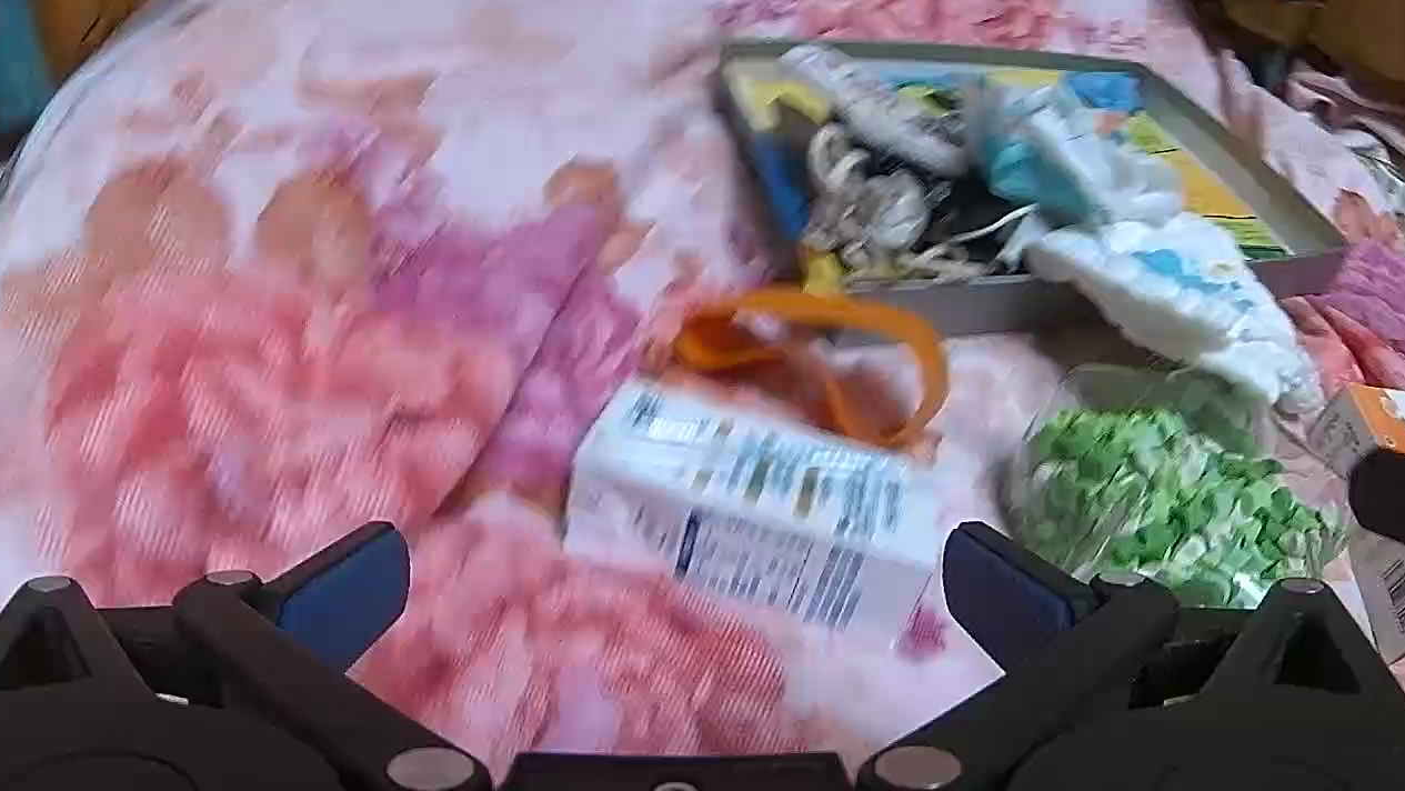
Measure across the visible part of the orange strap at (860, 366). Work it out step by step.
Actual size: about 9.4 cm
Opposite edges: (711, 303), (944, 401)
Size in the image = sqrt((944 - 711)^2 + (401 - 303)^2) = 253 px
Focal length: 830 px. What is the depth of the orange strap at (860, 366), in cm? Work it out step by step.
Depth = focal length * actual size / size in the image = 830 * 9.4 / 253 = 30.8 cm
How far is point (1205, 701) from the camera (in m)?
0.061
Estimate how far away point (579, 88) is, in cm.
41.4
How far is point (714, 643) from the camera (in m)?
0.220
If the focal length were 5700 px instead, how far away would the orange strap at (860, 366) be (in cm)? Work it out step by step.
Depth = focal length * actual size / size in the image = 5700 * 9.4 / 253 = 211.8 cm
